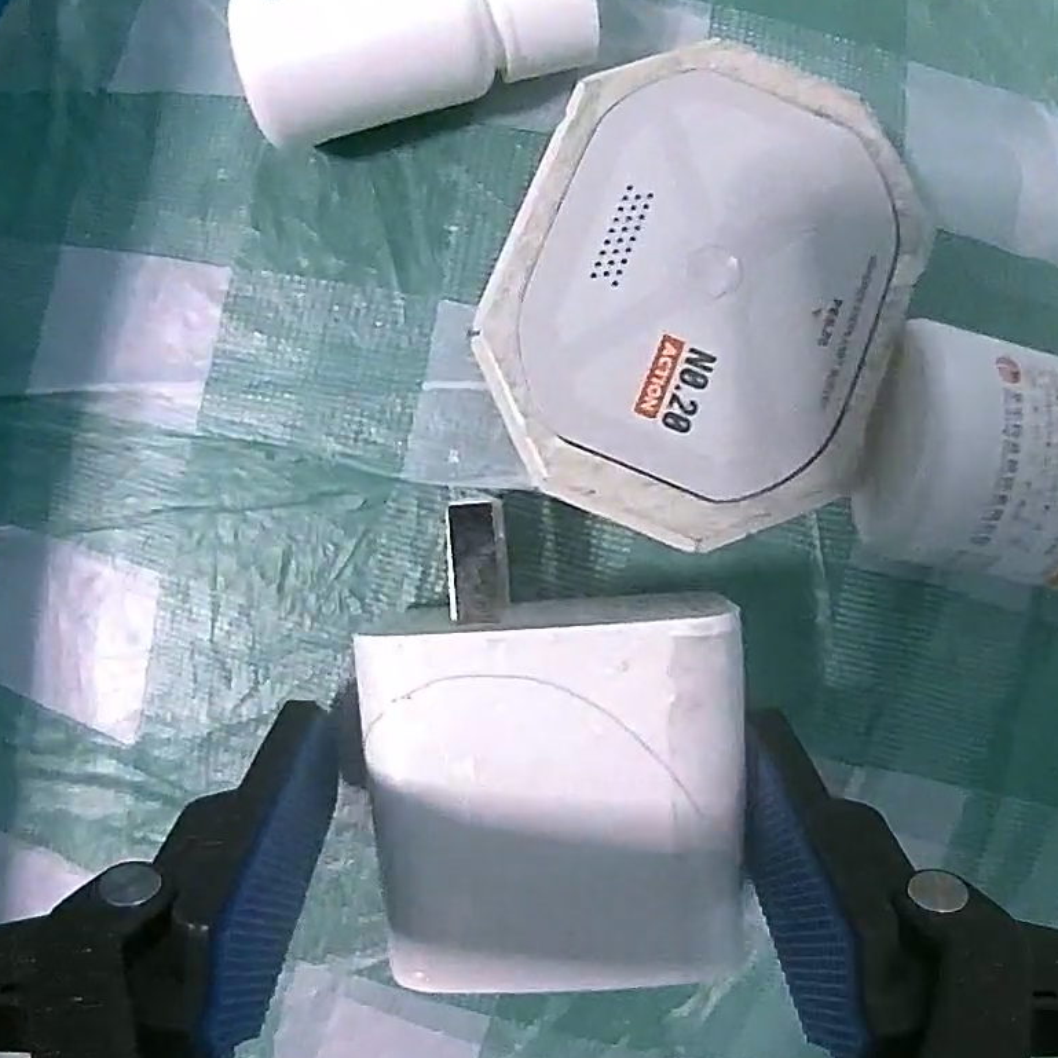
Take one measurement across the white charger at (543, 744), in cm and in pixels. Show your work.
True size ≈ 4.6 cm
Endpoints: (364, 750), (742, 738)
Size in the image = √((742 - 364)² + (750 - 738)²) = 378 px
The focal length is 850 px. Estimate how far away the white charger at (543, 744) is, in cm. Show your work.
Depth = focal length · true size / size in the image = 850 · 4.6 / 378 = 10.3 cm
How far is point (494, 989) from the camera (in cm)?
10.0
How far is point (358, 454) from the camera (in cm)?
12.5
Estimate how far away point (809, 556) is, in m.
0.121
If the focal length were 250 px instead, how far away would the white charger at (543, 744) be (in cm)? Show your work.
Depth = focal length · true size / size in the image = 250 · 4.6 / 378 = 3.0 cm
